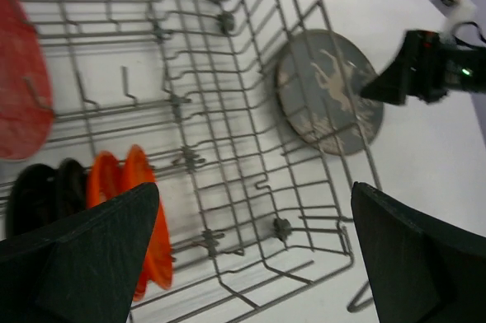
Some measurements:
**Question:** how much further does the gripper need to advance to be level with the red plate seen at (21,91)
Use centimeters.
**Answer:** 17.4 cm

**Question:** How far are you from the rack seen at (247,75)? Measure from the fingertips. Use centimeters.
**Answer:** 39.7 cm

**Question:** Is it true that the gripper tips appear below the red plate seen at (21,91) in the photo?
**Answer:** Yes

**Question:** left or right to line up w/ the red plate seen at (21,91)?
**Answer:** Left

